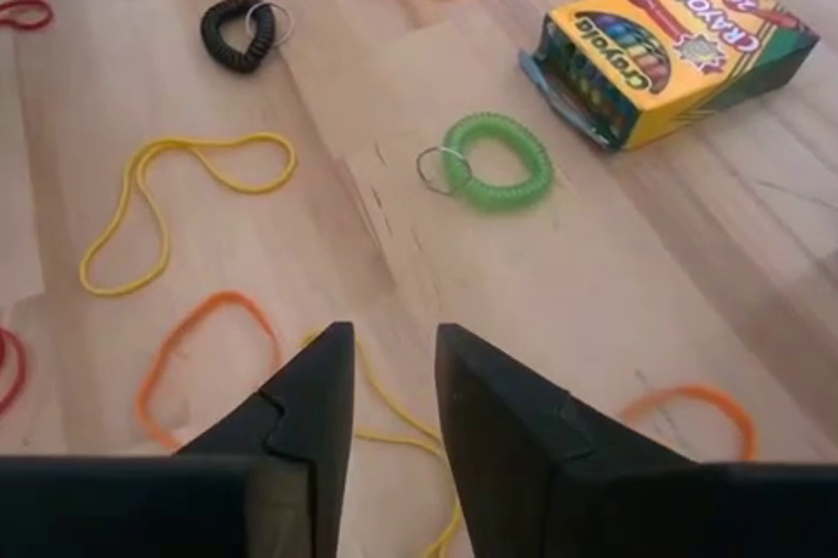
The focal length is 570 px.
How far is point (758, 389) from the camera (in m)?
0.203
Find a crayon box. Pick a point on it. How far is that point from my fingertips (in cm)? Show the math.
Where the fingertips would meet: pixel (405, 343), depth ≈ 10.9 cm
Crayon box: pixel (678, 44), depth ≈ 25.3 cm
Ahead = object depth − fingertip depth = 25.3 − 10.9 = 14.4 cm
Right of the fingertips ≈ 13.8 cm
Down from the fingertips ≈ -11.0 cm
Distance = √(ahead² + right² + down²) = √(14.4² + 13.8² + (-11.0)²) = 22.8 cm
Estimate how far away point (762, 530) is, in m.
0.036
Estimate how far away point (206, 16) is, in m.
0.308
